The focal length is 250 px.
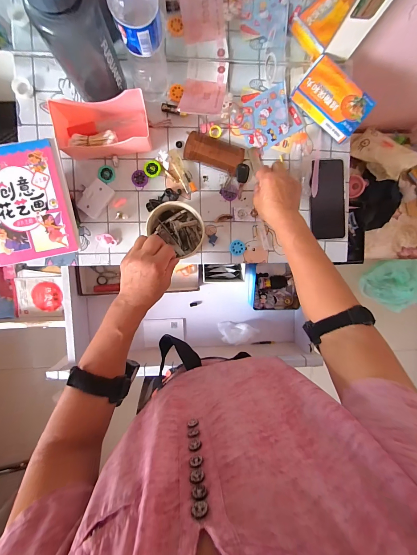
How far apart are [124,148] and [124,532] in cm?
51.1

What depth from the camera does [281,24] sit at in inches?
19.44

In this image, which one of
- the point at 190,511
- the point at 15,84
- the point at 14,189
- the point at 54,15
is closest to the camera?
the point at 190,511

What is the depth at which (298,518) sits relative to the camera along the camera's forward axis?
17.3 cm

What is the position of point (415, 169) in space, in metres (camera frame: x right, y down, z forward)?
(0.685, -0.358, 0.832)

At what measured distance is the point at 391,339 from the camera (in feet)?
4.973

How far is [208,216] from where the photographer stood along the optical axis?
19.62 inches

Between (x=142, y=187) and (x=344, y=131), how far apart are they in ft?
1.321

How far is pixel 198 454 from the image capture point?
0.238 m

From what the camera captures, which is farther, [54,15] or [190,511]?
[54,15]

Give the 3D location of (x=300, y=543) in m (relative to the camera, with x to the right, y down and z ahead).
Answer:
(0.058, 0.170, 0.161)

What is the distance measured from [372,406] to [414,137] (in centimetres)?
96.0

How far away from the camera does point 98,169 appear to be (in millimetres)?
482

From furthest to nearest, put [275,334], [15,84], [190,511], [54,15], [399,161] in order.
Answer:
[399,161]
[275,334]
[15,84]
[54,15]
[190,511]

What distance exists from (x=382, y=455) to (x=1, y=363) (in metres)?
2.254

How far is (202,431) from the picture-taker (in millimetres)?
266

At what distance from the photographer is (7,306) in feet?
2.712

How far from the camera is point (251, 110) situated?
49.4 cm

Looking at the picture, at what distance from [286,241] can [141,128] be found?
34.5cm

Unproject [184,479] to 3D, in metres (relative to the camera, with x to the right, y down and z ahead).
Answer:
(-0.021, 0.174, 0.217)

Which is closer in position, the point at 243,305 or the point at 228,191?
the point at 228,191

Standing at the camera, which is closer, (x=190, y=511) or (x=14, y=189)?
(x=190, y=511)

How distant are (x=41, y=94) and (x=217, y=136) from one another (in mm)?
334
